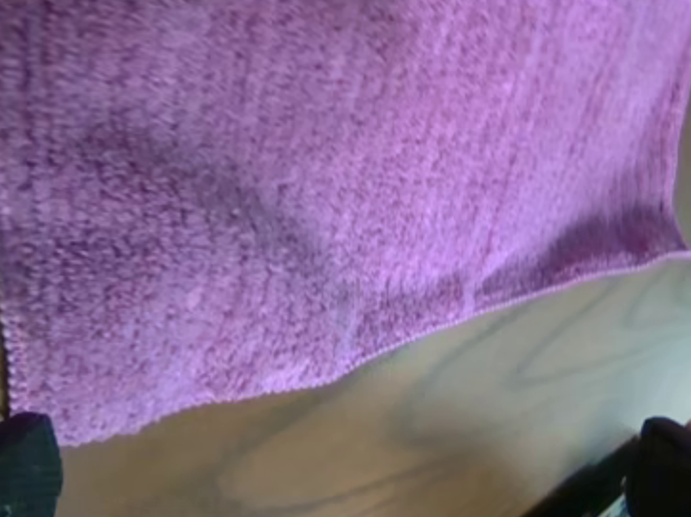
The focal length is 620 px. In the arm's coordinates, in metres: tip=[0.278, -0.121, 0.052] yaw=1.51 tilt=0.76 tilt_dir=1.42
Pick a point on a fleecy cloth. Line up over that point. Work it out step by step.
Fleecy cloth: at (330, 87)
Going straight down, the gripper lands at: (165, 305)
Error right in the picture ≈ 0.056 m
Error up in the picture ≈ 0.031 m
Picture right, in the arm's axes = (cos(yaw), sin(yaw)) = (cos(1.51), sin(1.51)) = (0.061, 0.998)
Picture up, in the arm's axes = (-sin(yaw), cos(yaw)) = (-0.998, 0.061)
Move = error right × picture right + error up × picture up = 0.056 × (0.061, 0.998) + 0.031 × (-0.998, 0.061) = (-0.028, 0.058) m
Goal = tip + move = (0.278, -0.121) + (-0.028, 0.058) = (0.250, -0.063) m
Distance to move = √((-0.028)² + 0.058²) = 0.064 m
Lined up already (within 0.02 m)? 0.064 ≥ 0.02, so no
